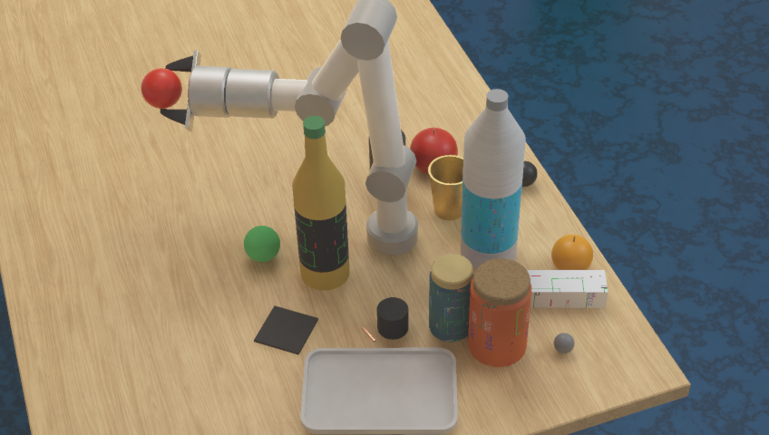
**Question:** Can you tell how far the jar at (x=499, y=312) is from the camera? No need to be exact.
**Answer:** 1.7 metres.

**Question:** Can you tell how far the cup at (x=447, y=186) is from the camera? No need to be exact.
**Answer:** 1.9 metres.

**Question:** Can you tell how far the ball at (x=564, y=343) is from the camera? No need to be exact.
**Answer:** 1.8 metres.

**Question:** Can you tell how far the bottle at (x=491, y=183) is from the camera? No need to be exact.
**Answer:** 1.8 metres.

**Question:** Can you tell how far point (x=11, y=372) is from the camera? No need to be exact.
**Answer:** 2.9 metres.

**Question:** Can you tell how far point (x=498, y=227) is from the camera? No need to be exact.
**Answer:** 1.9 metres.

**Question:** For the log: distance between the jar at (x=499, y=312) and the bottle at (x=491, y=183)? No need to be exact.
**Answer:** 0.2 metres.

